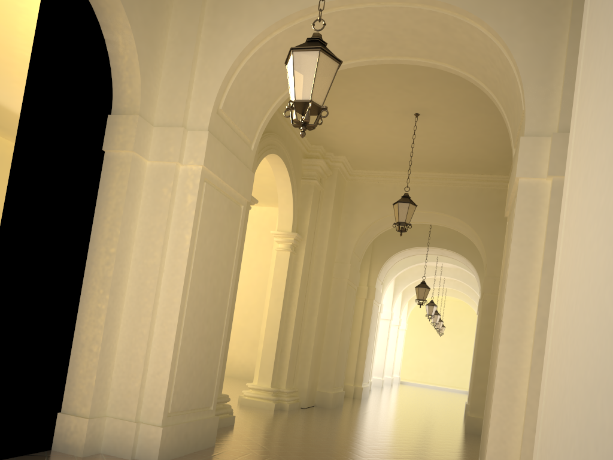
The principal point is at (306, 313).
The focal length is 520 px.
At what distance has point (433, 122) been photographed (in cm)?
1099

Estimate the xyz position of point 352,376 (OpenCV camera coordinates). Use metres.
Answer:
(1.63, 2.23, 18.61)

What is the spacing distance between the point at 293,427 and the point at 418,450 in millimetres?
2384

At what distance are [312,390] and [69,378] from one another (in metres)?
8.48

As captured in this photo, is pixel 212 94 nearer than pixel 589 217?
No

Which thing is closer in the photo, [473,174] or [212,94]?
[212,94]

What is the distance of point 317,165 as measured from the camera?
13031 millimetres

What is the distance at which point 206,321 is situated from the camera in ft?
22.7

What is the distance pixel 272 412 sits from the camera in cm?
1188

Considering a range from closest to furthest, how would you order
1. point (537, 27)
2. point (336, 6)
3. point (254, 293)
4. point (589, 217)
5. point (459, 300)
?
point (589, 217)
point (537, 27)
point (336, 6)
point (254, 293)
point (459, 300)

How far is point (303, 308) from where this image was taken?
529 inches

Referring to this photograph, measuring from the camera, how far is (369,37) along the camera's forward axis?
265 inches

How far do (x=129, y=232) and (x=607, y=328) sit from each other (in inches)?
231

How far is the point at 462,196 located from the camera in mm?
13811

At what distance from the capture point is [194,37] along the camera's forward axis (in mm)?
6450

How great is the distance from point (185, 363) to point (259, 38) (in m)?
4.08

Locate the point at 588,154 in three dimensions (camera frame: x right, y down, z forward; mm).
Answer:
(968, -544, 1798)

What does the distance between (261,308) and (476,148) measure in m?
10.4

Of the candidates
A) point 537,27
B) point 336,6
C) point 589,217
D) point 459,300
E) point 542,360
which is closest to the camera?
point 589,217

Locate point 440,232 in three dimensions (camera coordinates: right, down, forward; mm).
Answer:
(4696, -2849, 18319)

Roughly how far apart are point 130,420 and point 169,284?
5.50 feet

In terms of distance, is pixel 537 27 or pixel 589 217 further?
pixel 537 27

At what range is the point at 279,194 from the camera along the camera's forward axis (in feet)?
41.2
